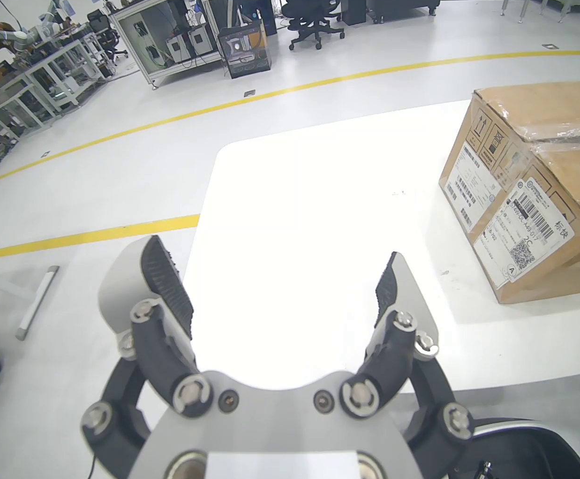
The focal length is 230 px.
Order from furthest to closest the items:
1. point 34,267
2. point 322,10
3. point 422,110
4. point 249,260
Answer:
point 322,10
point 34,267
point 422,110
point 249,260

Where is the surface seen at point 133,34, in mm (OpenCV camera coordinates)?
(-1934, -2563, 2502)

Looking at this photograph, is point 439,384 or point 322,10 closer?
point 439,384

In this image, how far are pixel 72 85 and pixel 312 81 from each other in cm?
395.8

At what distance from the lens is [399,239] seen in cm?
37.5

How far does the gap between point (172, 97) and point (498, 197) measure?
3285mm

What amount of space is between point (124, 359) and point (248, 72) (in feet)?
10.609

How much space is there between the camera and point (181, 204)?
1.454 meters

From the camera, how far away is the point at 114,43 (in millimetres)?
3880

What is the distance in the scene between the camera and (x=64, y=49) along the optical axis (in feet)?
9.544

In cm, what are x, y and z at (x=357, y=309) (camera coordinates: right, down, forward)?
(9.8, 10.1, 32.5)

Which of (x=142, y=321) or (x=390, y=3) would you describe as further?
(x=390, y=3)

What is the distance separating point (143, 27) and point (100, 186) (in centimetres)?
228.8

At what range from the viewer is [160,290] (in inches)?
3.46

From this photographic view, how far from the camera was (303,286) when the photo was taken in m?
0.357

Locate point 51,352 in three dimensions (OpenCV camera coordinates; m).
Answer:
(-1.188, 0.560, 0.953)

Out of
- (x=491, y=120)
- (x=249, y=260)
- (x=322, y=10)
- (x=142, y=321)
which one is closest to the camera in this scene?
(x=142, y=321)

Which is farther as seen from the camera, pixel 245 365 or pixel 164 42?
pixel 164 42

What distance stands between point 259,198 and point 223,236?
0.113 metres

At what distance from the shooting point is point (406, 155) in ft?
1.579

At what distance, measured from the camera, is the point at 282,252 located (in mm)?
399

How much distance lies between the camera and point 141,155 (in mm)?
1927

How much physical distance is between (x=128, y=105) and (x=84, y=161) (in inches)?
45.44
